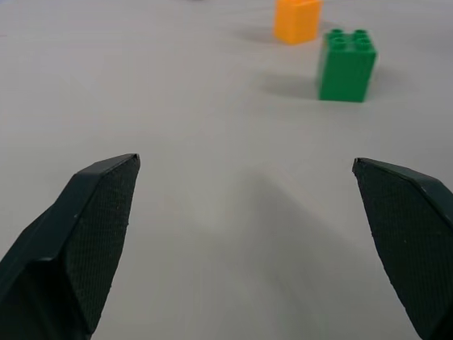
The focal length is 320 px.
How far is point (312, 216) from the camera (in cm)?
14.7
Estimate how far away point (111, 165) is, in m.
0.086
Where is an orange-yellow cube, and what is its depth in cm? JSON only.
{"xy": [298, 8], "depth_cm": 28.7}
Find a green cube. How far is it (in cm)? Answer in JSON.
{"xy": [348, 55], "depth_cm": 21.4}
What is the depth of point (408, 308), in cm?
7.2
